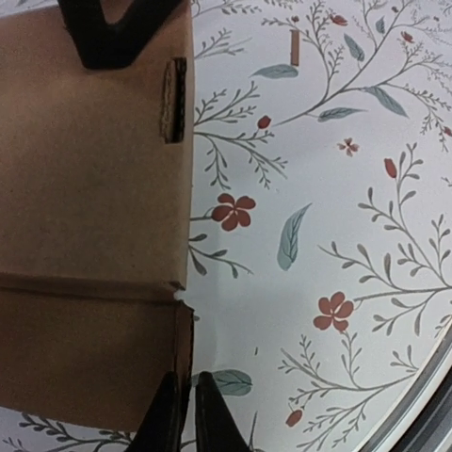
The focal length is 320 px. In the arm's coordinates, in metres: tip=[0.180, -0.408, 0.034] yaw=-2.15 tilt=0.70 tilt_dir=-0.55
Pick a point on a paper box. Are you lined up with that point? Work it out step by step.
Paper box: at (49, 179)
Going straight down, the gripper lands at: (190, 368)
Offset right in the picture ≈ -0.037 m
Offset up in the picture ≈ 0.059 m
Picture right, in the arm's axes = (cos(yaw), sin(yaw)) = (cos(-2.15), sin(-2.15)) = (-0.547, -0.837)
Picture up, in the arm's axes = (-sin(yaw), cos(yaw)) = (0.837, -0.547)
Move = offset right × picture right + offset up × picture up = -0.037 × (-0.547, -0.837) + 0.059 × (0.837, -0.547) = (0.070, -0.001) m
Target = tip + move = (0.180, -0.408) + (0.070, -0.001) = (0.250, -0.409) m
Length of the move = √(0.070² + (-0.001)²) = 0.070 m
Lined up (within 0.02 m)? 0.070 ≥ 0.02, so no
